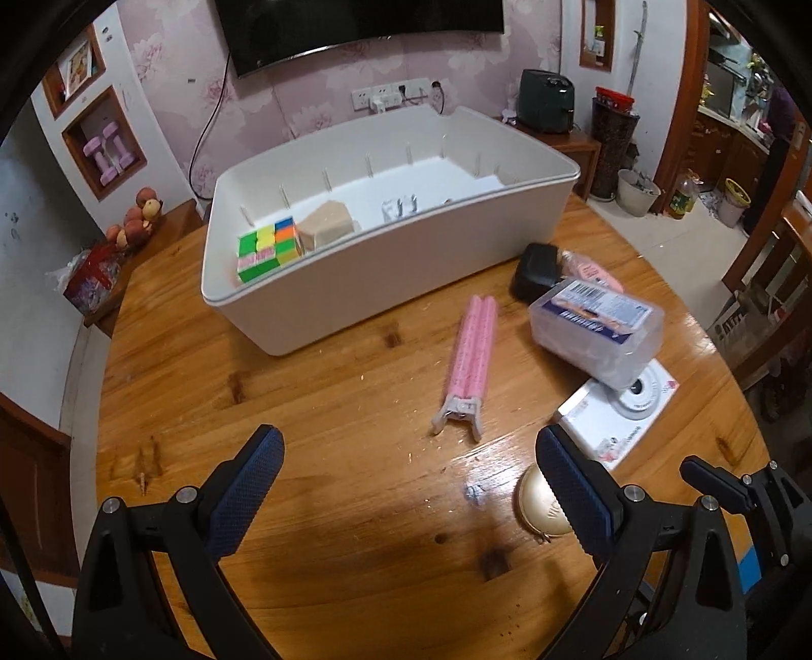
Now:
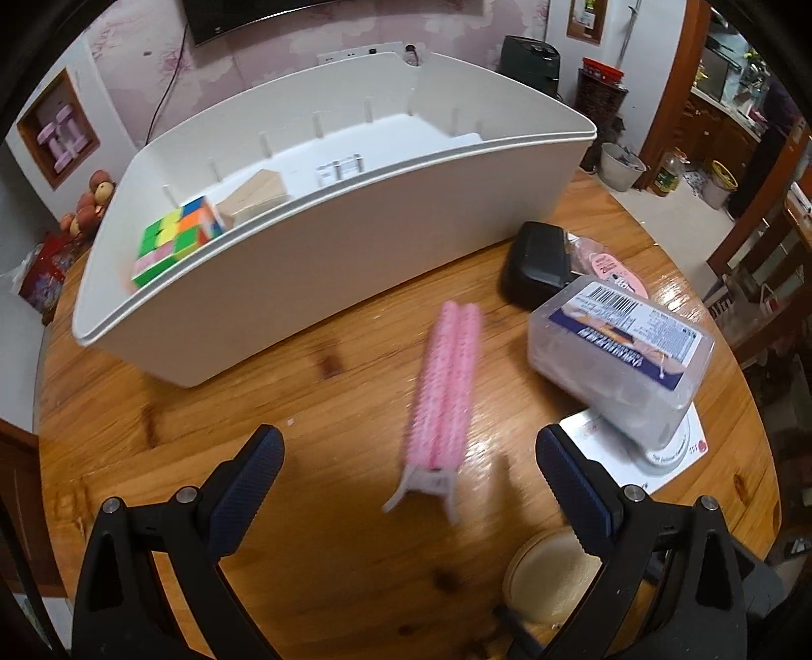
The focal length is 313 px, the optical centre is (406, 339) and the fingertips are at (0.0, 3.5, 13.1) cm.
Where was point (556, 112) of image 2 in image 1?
[553, 159]
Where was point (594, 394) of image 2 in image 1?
[576, 355]
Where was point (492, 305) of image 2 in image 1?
[505, 302]
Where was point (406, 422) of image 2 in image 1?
[446, 376]
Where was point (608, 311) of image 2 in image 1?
[583, 299]
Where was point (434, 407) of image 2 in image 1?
[465, 359]
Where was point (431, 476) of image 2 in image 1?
[464, 401]
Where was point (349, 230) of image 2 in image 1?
[410, 247]
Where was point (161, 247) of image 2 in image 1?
[261, 251]
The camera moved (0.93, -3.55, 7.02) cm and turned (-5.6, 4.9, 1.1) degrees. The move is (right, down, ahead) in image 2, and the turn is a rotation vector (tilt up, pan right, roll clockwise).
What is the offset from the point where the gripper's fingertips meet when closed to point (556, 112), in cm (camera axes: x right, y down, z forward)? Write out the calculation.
Same point in image 1: (553, 159)
Lens distortion: too large to triangulate
Depth: about 15.2 cm
Right of the camera: about 10.2 cm
Down from the camera: about -15.4 cm
Offset = (right, down, depth) - fingertips = (10.2, -15.4, 15.2) - (0.0, 3.5, 13.1) = (10.2, -18.9, 2.1) cm
Would closing now pinch that exact spot? no
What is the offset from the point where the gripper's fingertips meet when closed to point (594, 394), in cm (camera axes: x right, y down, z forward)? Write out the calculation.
Same point in image 1: (576, 355)
Lens distortion: too large to triangulate
Depth: about 11.7 cm
Right of the camera: about 8.2 cm
Down from the camera: about 2.4 cm
Offset = (right, down, depth) - fingertips = (8.2, 2.4, 11.7) - (0.0, 3.5, 13.1) = (8.2, -1.1, -1.4) cm
Would closing now pinch that exact spot? no
